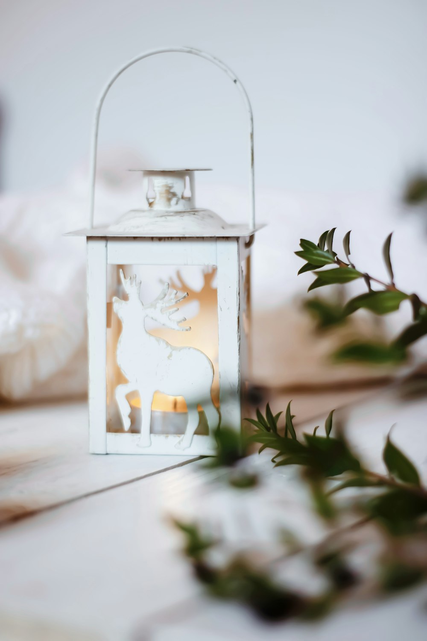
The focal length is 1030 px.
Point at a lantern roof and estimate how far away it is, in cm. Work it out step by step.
Pixel: (170, 211)
Edges: (66, 234), (262, 225)
Size in the image = sqrt((262 - 66)^2 + (234 - 225)^2) = 196 px
True size ≈ 9.2 cm
Depth = focal length * true size / size in the image = 1030 * 9.2 / 196 = 48.3 cm
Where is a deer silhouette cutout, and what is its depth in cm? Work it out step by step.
Pixel: (160, 362)
Edges: (121, 270), (189, 445)
Size in the image = sqrt((189 - 121)^2 + (445 - 270)^2) = 188 px
True size ≈ 8.8 cm
Depth = focal length * true size / size in the image = 1030 * 8.8 / 188 = 48.2 cm
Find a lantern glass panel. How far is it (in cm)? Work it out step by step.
Pixel: (169, 334)
Edges: (151, 433), (173, 266)
Size in the image = sqrt((173 - 151)^2 + (433 - 266)^2) = 168 px
True size ≈ 8.5 cm
Depth = focal length * true size / size in the image = 1030 * 8.5 / 168 = 52.1 cm
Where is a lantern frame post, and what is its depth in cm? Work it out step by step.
Pixel: (97, 343)
Edges: (97, 238), (98, 453)
Size in the image = sqrt((98 - 97)^2 + (453 - 238)^2) = 215 px
True size ≈ 10.2 cm
Depth = focal length * true size / size in the image = 1030 * 10.2 / 215 = 48.9 cm
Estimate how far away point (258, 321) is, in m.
0.61
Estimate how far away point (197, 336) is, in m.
0.52
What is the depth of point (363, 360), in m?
0.26
